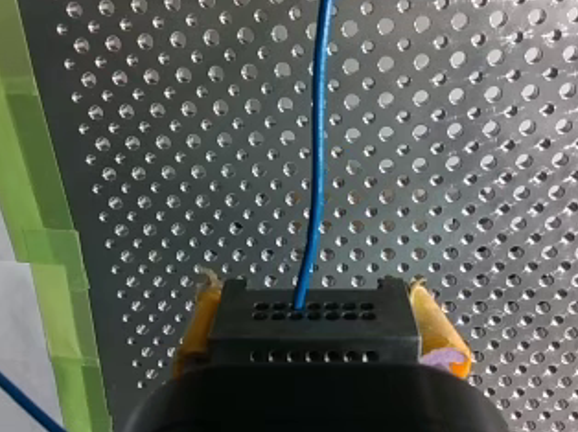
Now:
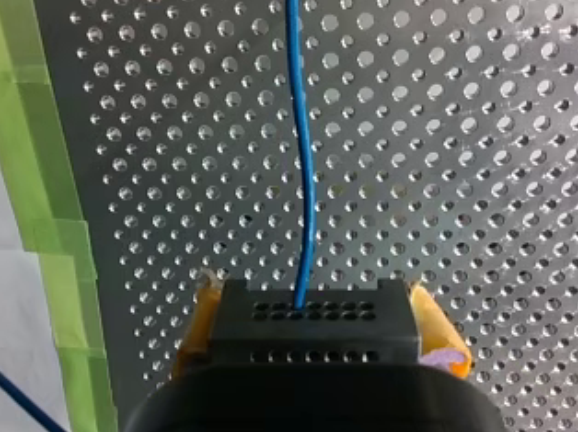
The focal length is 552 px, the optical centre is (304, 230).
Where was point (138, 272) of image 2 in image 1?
[130, 281]
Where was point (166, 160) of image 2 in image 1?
[155, 169]
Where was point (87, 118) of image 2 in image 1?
[76, 129]
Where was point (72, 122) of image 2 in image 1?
[61, 133]
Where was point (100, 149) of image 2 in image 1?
[89, 159]
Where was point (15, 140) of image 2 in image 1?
[5, 151]
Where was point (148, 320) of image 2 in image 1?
[140, 329]
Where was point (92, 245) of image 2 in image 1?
[84, 254]
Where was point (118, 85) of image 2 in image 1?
[106, 95]
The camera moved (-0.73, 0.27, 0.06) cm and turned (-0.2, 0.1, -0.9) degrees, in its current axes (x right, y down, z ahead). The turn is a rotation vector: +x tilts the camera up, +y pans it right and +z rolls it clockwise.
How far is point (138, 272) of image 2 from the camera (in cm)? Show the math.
Same point in image 1: (130, 281)
Lens distortion: small
Corrected for the turn = (130, 281) rotated by (0.2, -0.1, 0.9) degrees = (128, 276)
Shift in x = 128 - 138 = -10 px
Pixels from centre = 128 - 304 = -176 px
Depth = (focal length * move right - pixels from centre * move ahead) / shift = (552 * (-0.73) - (-176) * 0.06) / (-10) = (-402.96 - (-10.56)) / (-10) = -392.4 / (-10) = 39.2 cm
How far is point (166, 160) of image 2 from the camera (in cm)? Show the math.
Same point in image 1: (155, 169)
Lens distortion: small
Corrected for the turn = (155, 169) rotated by (0.2, -0.1, 0.9) degrees = (155, 165)
Shift in x = 155 - 166 = -11 px
Pixels from centre = 155 - 304 = -149 px
Depth = (focal length * move right - pixels from centre * move ahead) / shift = (552 * (-0.73) - (-149) * 0.06) / (-11) = (-402.96 - (-8.94)) / (-11) = -394.02 / (-11) = 35.8 cm
